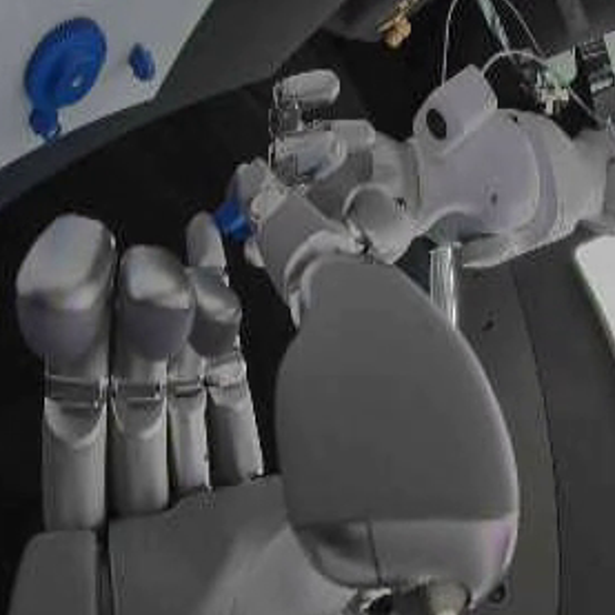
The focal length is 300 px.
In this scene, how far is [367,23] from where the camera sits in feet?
3.815

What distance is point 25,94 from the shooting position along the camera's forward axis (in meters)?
0.118

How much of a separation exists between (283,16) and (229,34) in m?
0.118

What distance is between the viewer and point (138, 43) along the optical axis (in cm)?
18.5

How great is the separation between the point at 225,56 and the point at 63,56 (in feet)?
0.962

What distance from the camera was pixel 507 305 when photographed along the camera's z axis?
6.832 ft

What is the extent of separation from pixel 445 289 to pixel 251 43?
248.7cm

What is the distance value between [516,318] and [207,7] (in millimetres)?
2454

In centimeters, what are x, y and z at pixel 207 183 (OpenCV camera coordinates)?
(-31.4, -32.3, 89.4)

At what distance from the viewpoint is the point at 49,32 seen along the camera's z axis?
0.335 ft

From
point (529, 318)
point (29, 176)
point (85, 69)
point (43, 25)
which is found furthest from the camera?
point (529, 318)

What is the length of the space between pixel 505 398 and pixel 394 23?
2052mm

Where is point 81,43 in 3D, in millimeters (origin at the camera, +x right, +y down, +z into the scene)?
(-129, -130, 118)

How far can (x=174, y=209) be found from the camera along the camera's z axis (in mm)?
776

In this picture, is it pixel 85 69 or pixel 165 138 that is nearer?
pixel 85 69

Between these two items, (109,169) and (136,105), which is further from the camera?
(109,169)

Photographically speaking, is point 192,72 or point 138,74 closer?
point 138,74

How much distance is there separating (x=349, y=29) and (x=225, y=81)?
1.008 meters

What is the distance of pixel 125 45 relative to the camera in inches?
6.81

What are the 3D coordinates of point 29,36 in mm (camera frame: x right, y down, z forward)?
(-146, -123, 91)

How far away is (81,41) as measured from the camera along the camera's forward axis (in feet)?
0.384

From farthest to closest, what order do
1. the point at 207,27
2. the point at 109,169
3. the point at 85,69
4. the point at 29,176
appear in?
1. the point at 109,169
2. the point at 207,27
3. the point at 29,176
4. the point at 85,69

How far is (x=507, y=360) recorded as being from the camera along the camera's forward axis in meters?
1.907
